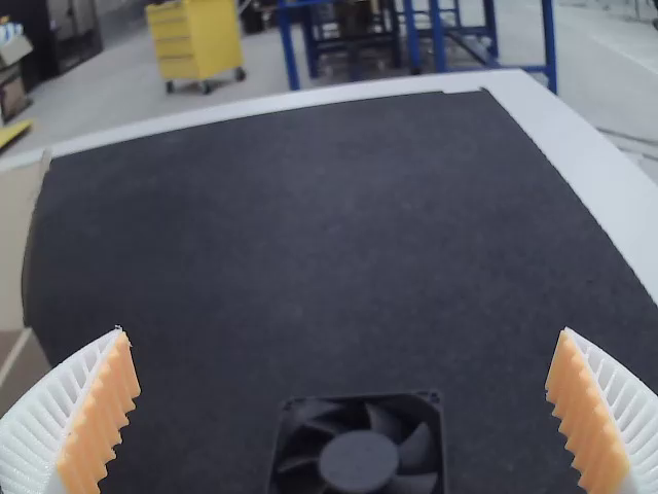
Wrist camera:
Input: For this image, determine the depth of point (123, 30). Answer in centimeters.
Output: 663.6 centimeters.
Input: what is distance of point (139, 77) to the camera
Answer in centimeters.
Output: Roughly 510.4 centimeters from the viewpoint.
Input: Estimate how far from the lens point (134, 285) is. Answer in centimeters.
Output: About 53.3 centimeters from the camera.
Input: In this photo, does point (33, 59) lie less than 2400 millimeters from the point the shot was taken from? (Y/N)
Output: N
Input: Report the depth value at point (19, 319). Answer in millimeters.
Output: It's 320 millimeters away.
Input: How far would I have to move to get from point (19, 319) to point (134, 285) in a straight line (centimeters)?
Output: About 21.3 centimeters.
